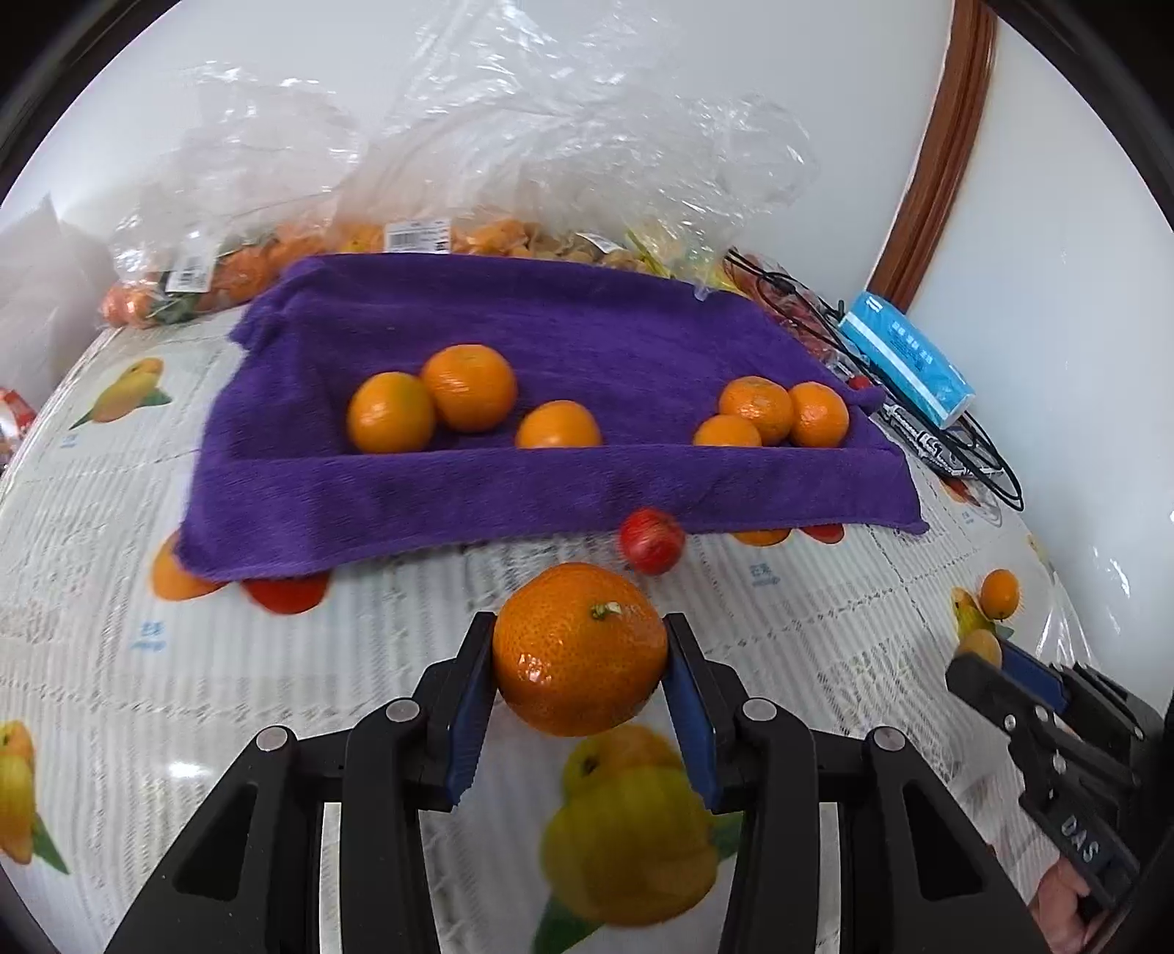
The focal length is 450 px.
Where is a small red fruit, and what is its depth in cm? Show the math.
Pixel: (651, 540)
Edges: (627, 518), (674, 565)
Size in pixels = sqrt((674 - 627)**2 + (565 - 518)**2) = 66 px
Actual size ~ 2.4 cm
Depth = focal length * actual size / size in pixels = 450 * 2.4 / 66 = 16.4 cm
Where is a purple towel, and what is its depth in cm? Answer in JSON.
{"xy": [514, 485], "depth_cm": 14.4}
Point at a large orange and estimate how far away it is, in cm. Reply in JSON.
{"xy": [580, 650], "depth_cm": 8.9}
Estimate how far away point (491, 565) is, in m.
0.156
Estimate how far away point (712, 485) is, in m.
0.173
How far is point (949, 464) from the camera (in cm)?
28.1
